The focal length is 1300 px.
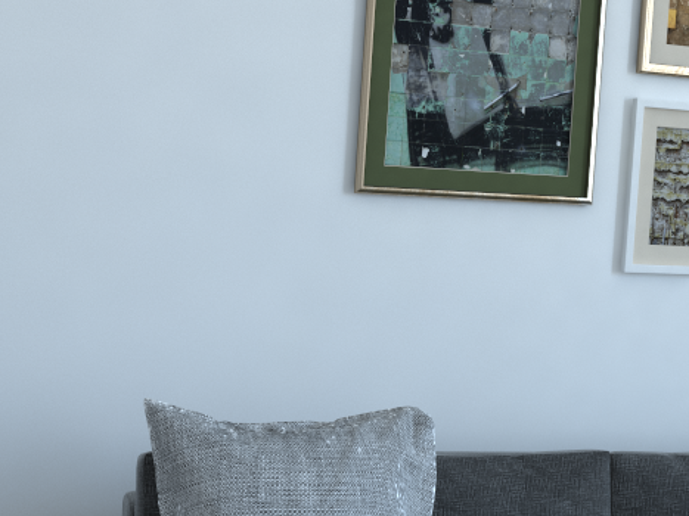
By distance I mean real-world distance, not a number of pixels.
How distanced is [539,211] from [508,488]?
68 centimetres

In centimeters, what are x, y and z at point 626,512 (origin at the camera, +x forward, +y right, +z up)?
(264, 58, -52)

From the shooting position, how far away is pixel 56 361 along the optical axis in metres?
2.74

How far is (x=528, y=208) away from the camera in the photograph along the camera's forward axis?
2937mm

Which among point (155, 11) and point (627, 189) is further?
point (627, 189)

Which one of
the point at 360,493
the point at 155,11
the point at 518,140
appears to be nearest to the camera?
the point at 360,493

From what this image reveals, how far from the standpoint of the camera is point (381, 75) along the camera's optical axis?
9.26 feet

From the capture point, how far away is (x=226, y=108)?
2.77 meters

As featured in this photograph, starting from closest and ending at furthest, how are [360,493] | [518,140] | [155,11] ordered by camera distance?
[360,493] → [155,11] → [518,140]

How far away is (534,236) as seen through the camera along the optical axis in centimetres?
295

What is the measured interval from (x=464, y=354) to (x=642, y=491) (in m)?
0.52

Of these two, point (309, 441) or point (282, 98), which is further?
point (282, 98)

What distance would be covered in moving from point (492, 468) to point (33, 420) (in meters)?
0.94

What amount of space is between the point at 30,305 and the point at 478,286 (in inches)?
37.8

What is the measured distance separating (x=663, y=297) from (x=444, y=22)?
83cm

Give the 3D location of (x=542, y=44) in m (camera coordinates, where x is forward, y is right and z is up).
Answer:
(2.91, 0.45, 0.48)

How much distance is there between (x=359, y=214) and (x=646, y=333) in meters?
0.76

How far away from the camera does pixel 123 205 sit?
9.00ft

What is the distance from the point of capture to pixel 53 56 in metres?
2.69

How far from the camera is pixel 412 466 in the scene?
2392 mm

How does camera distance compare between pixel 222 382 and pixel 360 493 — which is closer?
pixel 360 493

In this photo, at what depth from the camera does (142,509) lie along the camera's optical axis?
2.44m

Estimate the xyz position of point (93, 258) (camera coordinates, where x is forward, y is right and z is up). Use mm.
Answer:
(2740, -511, 0)
